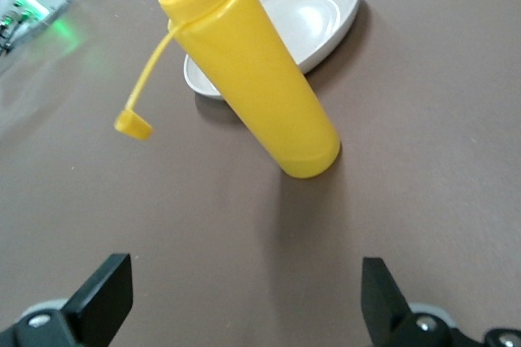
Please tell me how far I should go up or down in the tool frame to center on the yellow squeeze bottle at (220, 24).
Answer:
Go 0.102 meters up.
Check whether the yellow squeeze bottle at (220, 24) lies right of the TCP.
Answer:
no
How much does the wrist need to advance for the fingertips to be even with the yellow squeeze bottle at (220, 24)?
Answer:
I'd say 0.032 meters.
